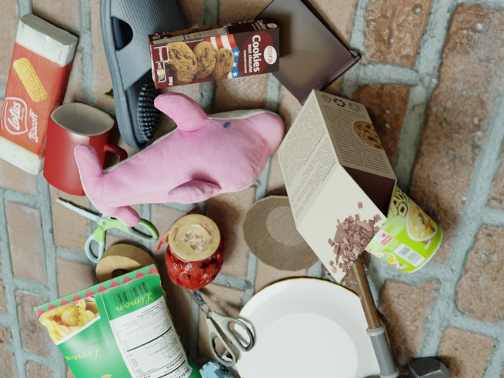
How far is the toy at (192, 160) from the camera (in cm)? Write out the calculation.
Edges: (81, 186), (282, 119)
Physical size ≈ 26.0 cm
Size in the image = √((282 − 81)² + (186 − 119)²) = 212 px
Focal length ≈ 710 px
Distance from the camera = focal length × physical size / size in the image = 710 × 26.0 / 212 = 87.1 cm
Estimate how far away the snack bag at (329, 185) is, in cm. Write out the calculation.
Edges: (314, 91), (339, 281)
Physical size ≈ 21.0 cm
Size in the image = √((339 − 314)² + (281 − 91)²) = 192 px
Distance from the camera = focal length × physical size / size in the image = 710 × 21.0 / 192 = 77.7 cm
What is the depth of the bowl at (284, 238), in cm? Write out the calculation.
Edges: (258, 200), (293, 271)
Physical size ≈ 10.6 cm
Size in the image = √((293 − 258)² + (271 − 200)²) = 79 px
Distance from the camera = focal length × physical size / size in the image = 710 × 10.6 / 79 = 95.3 cm
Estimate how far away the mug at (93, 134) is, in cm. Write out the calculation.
Edges: (81, 102), (81, 196)
Physical size ≈ 12.7 cm
Size in the image = 196 − 102 = 94 px
Distance from the camera = focal length × physical size / size in the image = 710 × 12.7 / 94 = 95.9 cm
